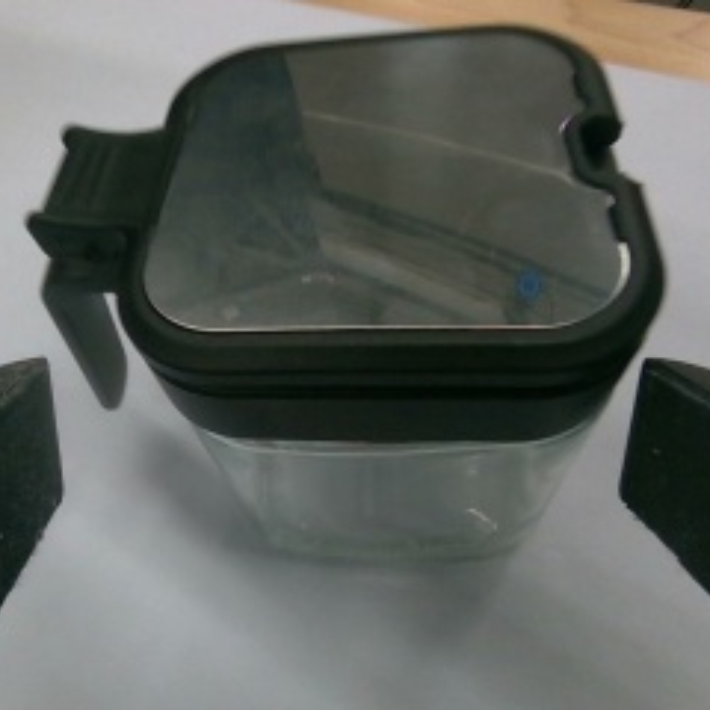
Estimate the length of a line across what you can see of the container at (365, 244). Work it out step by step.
Real size ≈ 11.0 cm
Edge pixels: (326, 41), (375, 557)
Apparent size = √((375 - 326)² + (557 - 41)²) = 518 px
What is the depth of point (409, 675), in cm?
13.6
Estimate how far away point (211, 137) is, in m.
0.105
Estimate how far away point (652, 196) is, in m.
0.197
